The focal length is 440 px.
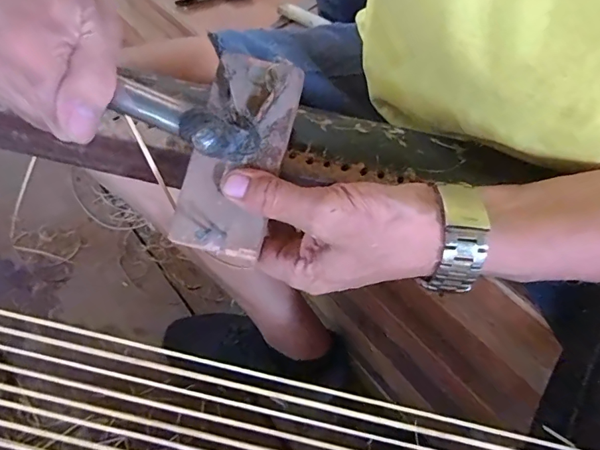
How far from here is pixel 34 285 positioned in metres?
0.731

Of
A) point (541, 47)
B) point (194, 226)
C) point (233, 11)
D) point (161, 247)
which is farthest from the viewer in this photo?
point (161, 247)

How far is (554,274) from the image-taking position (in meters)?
0.247

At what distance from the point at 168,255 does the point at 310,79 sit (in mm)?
471

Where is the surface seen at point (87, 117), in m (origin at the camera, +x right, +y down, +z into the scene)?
(-0.108, -0.055, 0.217)

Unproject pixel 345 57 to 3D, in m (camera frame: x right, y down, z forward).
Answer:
(0.048, -0.178, 0.454)

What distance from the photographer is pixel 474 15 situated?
0.777ft

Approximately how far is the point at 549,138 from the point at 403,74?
0.360 feet

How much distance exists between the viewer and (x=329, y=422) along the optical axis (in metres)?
0.318

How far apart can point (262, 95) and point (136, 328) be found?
0.562m

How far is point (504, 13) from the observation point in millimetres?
224

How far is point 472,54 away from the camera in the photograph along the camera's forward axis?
25.6cm

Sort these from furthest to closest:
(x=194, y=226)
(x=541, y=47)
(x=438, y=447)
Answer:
(x=438, y=447) > (x=194, y=226) > (x=541, y=47)

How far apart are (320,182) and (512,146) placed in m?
0.134

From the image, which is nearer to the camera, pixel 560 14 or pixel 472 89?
pixel 560 14

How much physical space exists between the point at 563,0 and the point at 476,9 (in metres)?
0.043

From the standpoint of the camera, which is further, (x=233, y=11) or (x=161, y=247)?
(x=161, y=247)

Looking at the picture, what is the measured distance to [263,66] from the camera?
0.281 meters

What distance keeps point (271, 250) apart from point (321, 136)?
0.303ft

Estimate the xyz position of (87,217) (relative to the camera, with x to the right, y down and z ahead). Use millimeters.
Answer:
(-393, -15, 795)

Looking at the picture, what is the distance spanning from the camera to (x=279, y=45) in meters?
0.442

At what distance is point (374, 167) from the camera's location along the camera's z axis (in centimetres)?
30.4
